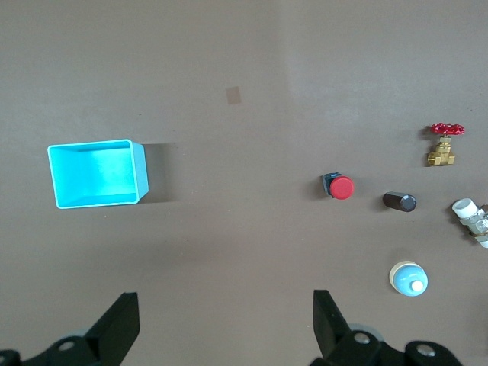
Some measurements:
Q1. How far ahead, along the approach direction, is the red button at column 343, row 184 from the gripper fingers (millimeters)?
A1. roughly 317mm

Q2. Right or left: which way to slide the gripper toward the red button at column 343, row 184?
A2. right

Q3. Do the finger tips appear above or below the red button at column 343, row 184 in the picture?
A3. below

